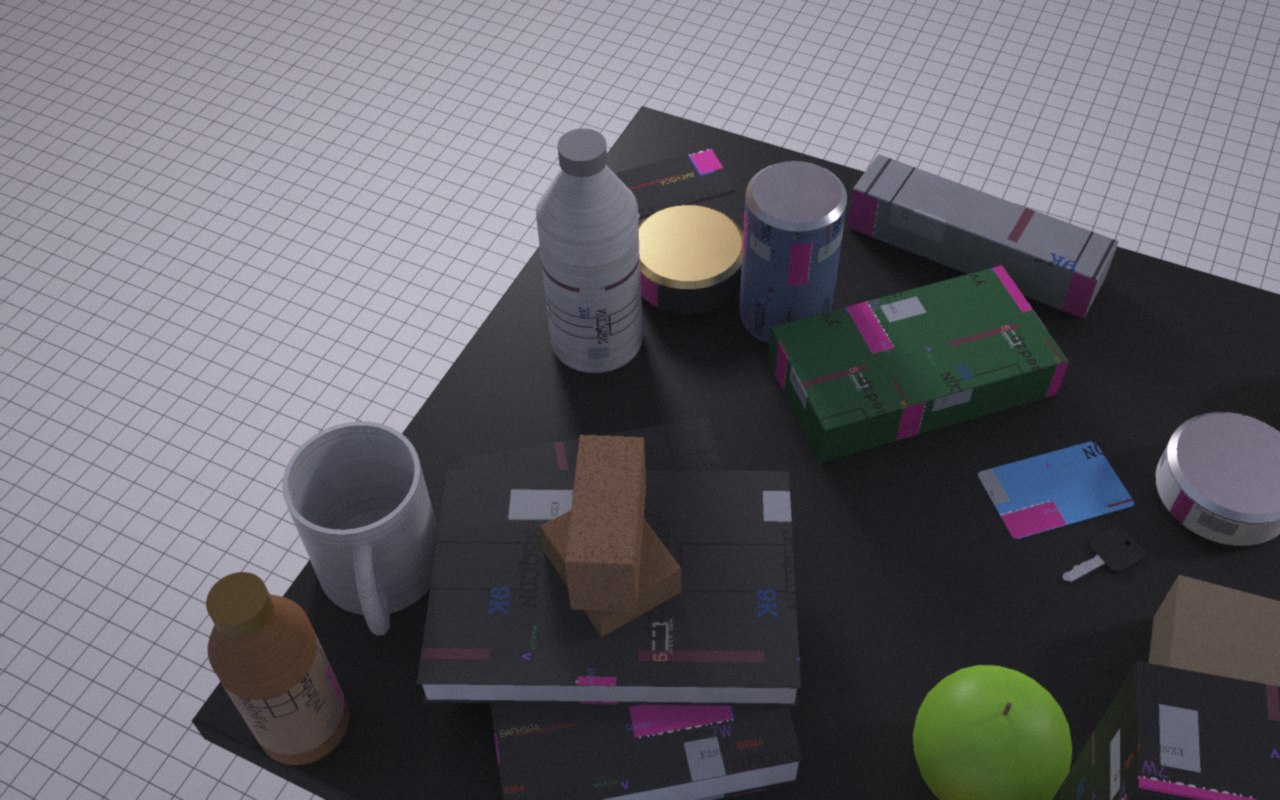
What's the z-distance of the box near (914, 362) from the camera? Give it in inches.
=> roughly 34.1 inches
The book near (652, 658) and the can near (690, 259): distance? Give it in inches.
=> roughly 12.9 inches
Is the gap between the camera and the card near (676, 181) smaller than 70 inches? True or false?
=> true
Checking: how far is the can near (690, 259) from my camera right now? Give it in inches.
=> roughly 36.7 inches
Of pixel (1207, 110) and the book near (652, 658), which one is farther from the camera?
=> pixel (1207, 110)
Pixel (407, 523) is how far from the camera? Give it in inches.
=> roughly 29.5 inches
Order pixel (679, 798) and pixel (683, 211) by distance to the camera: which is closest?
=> pixel (679, 798)
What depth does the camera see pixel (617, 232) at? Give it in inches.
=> roughly 32.2 inches
